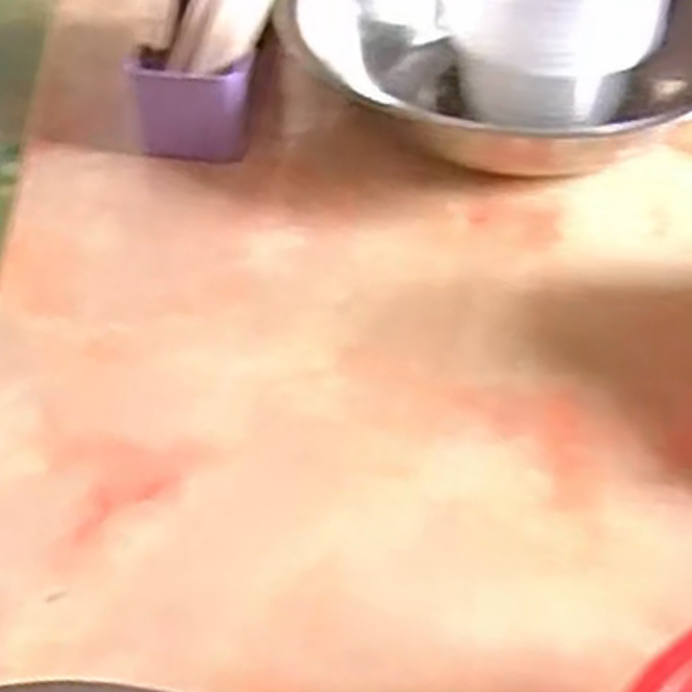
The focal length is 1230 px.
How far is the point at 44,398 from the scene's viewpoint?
57.7 cm

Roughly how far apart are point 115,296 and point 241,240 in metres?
0.080

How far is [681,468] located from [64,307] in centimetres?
30.6

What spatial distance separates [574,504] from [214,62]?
0.315 meters

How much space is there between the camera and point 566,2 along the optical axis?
697 mm

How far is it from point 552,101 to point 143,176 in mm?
242

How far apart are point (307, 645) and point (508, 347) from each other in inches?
7.30

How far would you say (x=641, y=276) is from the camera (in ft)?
2.126

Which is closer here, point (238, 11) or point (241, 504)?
point (241, 504)

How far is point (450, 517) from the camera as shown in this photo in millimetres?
535

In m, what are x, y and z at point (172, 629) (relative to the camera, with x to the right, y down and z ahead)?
(-0.070, 0.114, 0.495)

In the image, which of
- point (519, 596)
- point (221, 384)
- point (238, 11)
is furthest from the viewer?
point (238, 11)

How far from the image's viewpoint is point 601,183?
694mm

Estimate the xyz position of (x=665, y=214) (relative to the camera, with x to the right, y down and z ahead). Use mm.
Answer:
(172, -72, 683)

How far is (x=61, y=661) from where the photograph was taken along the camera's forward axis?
0.479 m

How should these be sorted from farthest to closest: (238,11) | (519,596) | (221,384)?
(238,11) > (221,384) > (519,596)

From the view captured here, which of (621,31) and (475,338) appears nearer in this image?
(475,338)

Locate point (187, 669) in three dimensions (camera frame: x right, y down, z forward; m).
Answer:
(-0.062, 0.126, 0.482)

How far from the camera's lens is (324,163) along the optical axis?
2.354 feet

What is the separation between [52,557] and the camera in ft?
1.689

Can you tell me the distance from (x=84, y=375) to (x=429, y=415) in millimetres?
166

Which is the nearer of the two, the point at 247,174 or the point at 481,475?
the point at 481,475

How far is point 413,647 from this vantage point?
0.495m
